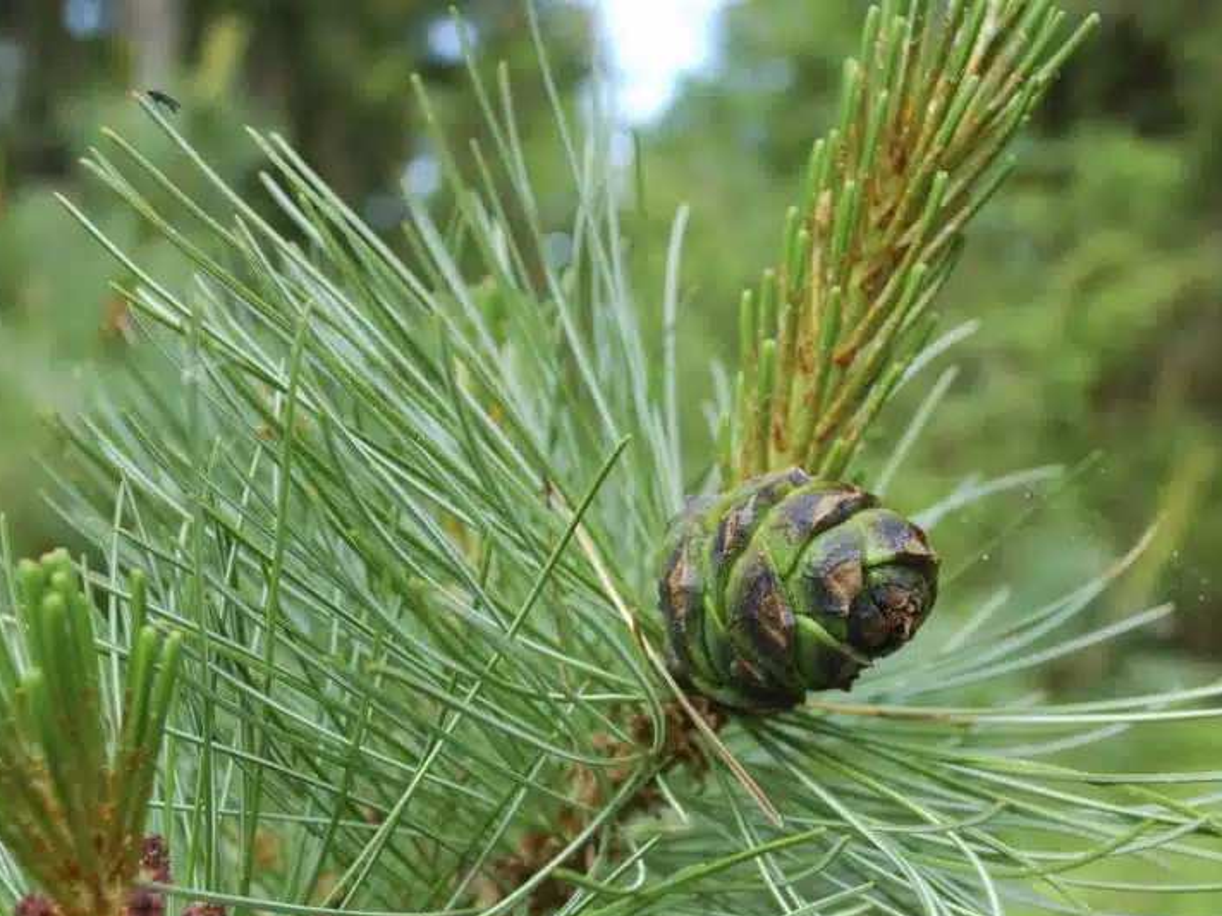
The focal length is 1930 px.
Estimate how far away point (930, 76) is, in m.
0.375
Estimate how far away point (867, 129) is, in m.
0.377
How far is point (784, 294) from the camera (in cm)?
38.8
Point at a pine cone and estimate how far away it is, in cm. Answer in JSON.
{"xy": [791, 588], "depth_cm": 35.4}
